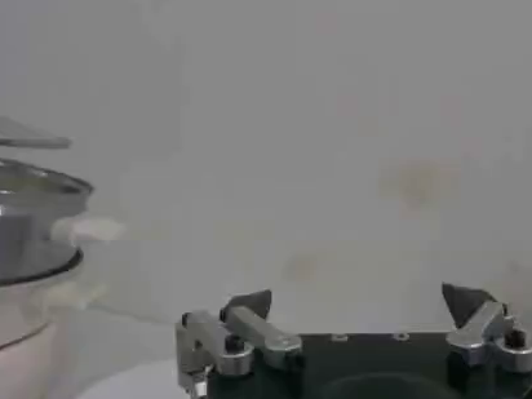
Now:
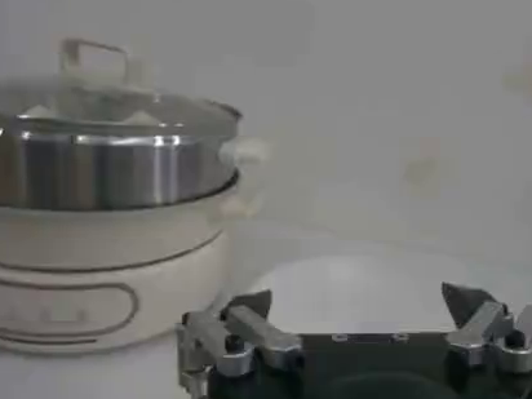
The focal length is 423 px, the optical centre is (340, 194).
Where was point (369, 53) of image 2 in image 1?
[257, 145]
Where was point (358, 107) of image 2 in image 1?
[242, 197]
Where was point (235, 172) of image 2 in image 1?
[77, 252]
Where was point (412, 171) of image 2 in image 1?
[294, 266]
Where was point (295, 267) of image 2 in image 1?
[144, 372]
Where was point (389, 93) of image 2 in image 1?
[274, 186]
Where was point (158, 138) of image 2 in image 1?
out of view
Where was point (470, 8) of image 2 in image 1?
[355, 115]
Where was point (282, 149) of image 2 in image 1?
[155, 235]
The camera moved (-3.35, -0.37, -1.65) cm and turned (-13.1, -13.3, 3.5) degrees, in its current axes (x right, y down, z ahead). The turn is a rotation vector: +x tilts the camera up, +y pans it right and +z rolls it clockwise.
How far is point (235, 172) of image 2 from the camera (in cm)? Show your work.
Match in image 1: (77, 252)
Lens distortion: small
Without the rotation = (77, 252) rotated by (13.1, 13.3, -3.5) degrees = (200, 165)
Parallax in x = 200 - 235 = -35 px
Pixels from centre = 200 - 340 = -140 px
Depth = (focal length · move right - pixels from centre · move ahead) / parallax = (423 · (-3.35) - (-140) · (-1.65)) / (-35) = (-1417.05 - 231) / (-35) = -1648.05 / (-35) = 47.1 cm
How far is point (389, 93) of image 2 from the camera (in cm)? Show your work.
Match in image 1: (274, 186)
Lens distortion: small
Without the rotation = (274, 186) rotated by (13.1, 13.3, -3.5) degrees = (369, 88)
Parallax in x = 369 - 389 = -20 px
Pixels from centre = 369 - 340 = 29 px
Depth = (focal length · move right - pixels from centre · move ahead) / parallax = (423 · (-3.35) - 29 · (-1.65)) / (-20) = (-1417.05 - (-47.85)) / (-20) = -1369.2 / (-20) = 68.5 cm
